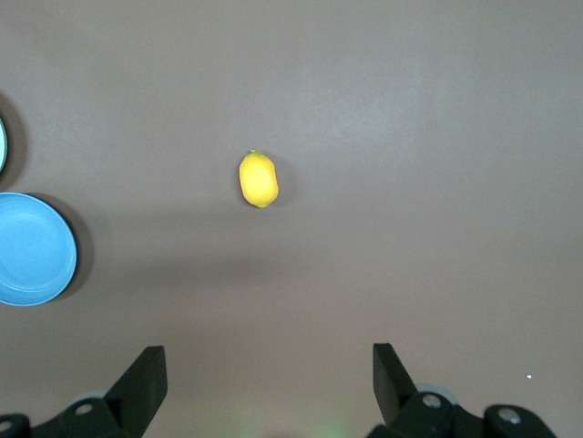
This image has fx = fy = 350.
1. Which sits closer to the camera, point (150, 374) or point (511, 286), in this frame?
Point (150, 374) is nearer the lens.
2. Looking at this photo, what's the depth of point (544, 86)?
I'd say 56.7cm.
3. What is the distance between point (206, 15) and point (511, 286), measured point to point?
They're about 69.4cm apart.
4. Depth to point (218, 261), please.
62.1cm, roughly.
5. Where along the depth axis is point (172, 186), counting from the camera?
It's 59.7cm away.
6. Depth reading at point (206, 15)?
Close to 54.8cm.
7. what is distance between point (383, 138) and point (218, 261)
I get 35.1cm.
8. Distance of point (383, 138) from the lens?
The camera is 58.2cm from point (383, 138).
